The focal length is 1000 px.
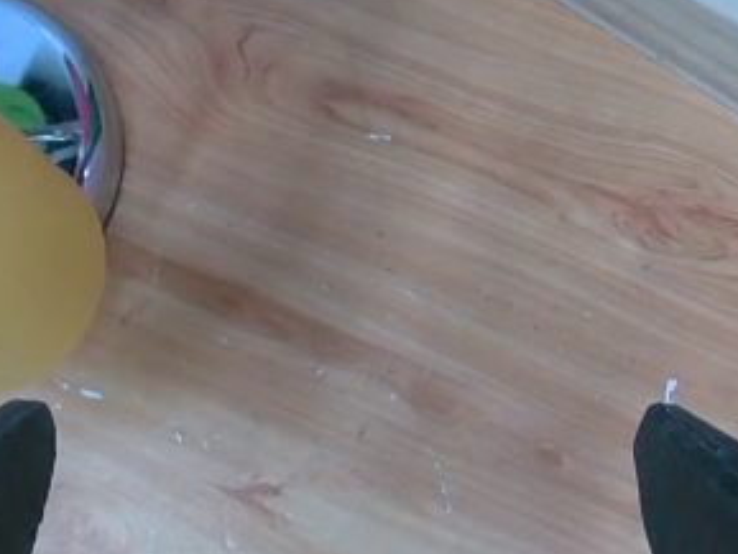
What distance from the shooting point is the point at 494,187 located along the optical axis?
1.309 ft

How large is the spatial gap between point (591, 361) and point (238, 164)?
0.160 meters

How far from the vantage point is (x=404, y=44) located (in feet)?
1.362

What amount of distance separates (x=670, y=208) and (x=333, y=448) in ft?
0.536

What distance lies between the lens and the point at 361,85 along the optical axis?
1.349 ft

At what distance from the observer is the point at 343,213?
15.67 inches

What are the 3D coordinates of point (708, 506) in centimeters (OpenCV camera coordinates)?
(4.1, 2.8, 12.0)

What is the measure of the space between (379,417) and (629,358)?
99mm

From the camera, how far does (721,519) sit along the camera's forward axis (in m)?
0.115

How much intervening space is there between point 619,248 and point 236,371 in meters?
0.157

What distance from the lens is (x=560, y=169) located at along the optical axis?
1.312 feet

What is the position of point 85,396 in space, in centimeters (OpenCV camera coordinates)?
(-10.9, 4.6, 38.3)

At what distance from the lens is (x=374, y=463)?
0.373 metres

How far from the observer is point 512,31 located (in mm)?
415

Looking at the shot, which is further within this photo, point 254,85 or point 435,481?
point 254,85

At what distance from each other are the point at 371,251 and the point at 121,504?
0.136 meters

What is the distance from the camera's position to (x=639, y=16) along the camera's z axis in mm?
392

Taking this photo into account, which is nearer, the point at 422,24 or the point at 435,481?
the point at 435,481

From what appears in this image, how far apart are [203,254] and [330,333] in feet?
0.198

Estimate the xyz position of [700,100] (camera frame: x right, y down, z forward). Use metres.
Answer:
(0.136, -0.072, 0.405)
